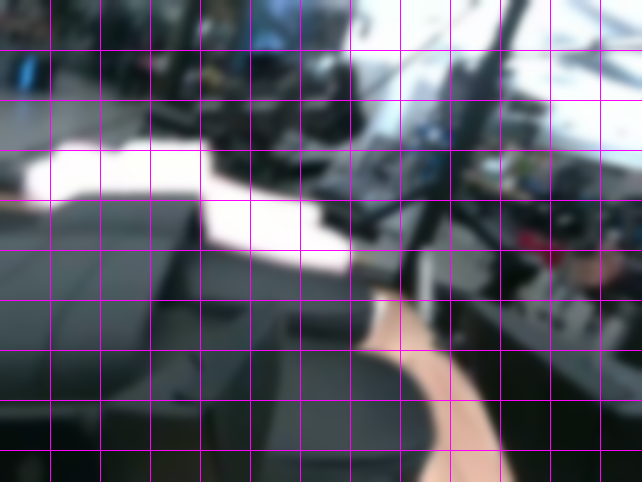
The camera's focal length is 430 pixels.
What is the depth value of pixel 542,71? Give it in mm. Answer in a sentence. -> It's roughly 4383mm from the lens.
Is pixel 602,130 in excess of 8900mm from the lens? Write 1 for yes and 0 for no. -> 0
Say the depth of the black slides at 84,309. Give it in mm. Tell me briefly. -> Roughly 131mm.
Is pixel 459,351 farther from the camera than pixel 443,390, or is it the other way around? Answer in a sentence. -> Pixel 459,351 sits farther back.
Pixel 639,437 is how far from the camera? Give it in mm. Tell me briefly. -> Approximately 52mm.
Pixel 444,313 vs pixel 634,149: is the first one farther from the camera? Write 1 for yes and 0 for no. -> 0
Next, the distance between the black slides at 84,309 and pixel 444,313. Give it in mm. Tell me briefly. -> Around 857mm.
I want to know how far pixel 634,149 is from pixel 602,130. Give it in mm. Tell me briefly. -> Approximately 351mm.
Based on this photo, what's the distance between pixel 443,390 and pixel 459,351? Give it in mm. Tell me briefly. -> Roughly 139mm.
